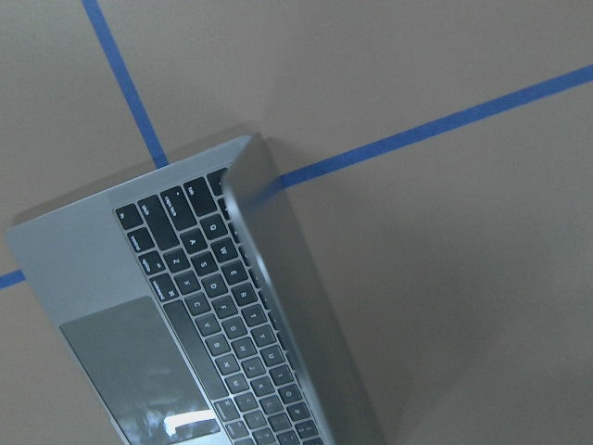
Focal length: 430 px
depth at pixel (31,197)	13.3 in
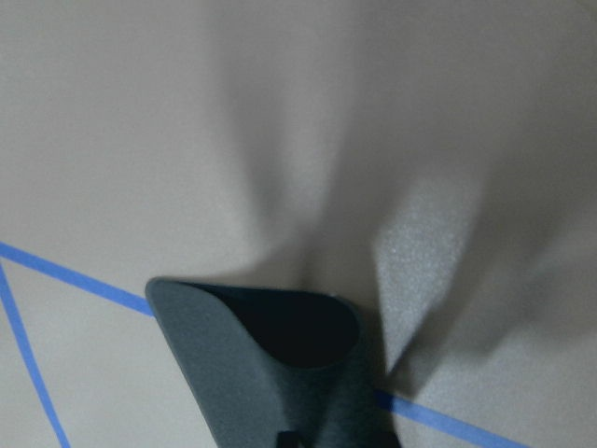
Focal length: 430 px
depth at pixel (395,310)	5.4 in
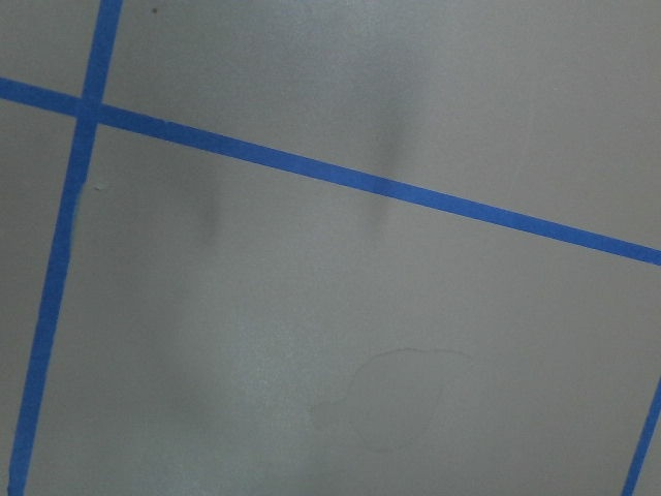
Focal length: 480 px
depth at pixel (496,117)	11.4 in
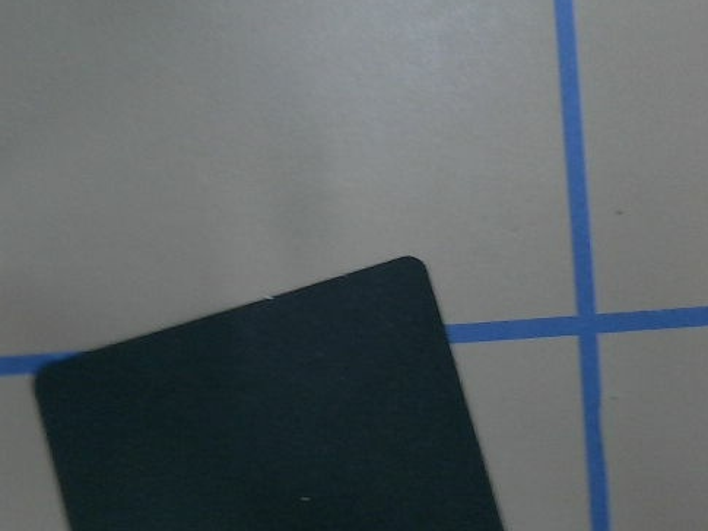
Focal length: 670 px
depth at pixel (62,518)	11.8 in
